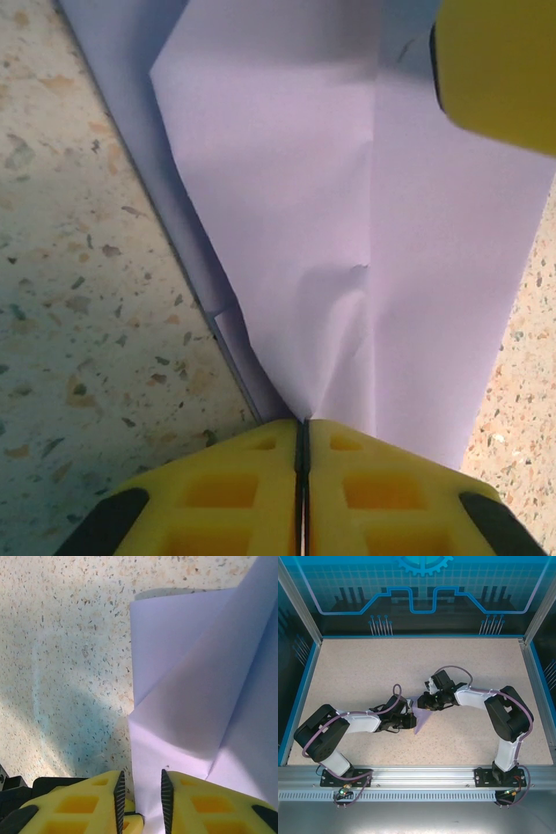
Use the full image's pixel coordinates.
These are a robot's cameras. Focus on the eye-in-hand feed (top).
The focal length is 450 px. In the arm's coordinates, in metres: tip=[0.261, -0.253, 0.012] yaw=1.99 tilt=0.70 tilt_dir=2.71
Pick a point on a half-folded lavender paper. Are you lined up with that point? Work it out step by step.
Half-folded lavender paper: pixel (389, 256)
Spot straight below the gripper: (295, 438)
Offset right in the picture ≈ 0.025 m
Offset up in the picture ≈ 0.038 m
Picture right, in the arm's axes = (cos(yaw), sin(yaw)) = (cos(1.99), sin(1.99)) = (-0.407, 0.913)
Picture up, in the arm's axes = (-sin(yaw), cos(yaw)) = (-0.913, -0.407)
Move = offset right × picture right + offset up × picture up = 0.025 × (-0.407, 0.913) + 0.038 × (-0.913, -0.407) = (-0.045, 0.007) m
Goal = tip + move = (0.261, -0.253) + (-0.045, 0.007) = (0.216, -0.246) m
Distance to move = √((-0.045)² + 0.007²) = 0.046 m
Lined up (within 0.02 m)? 0.046 ≥ 0.02, so no
